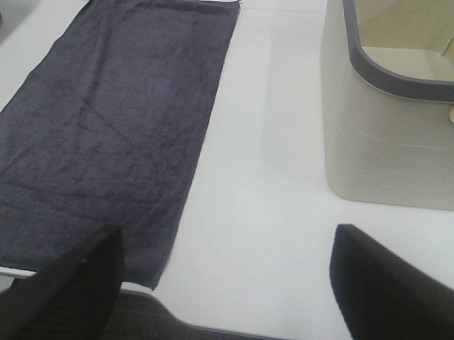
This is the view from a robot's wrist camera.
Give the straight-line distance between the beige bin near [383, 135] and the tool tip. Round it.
Close to 27 cm.
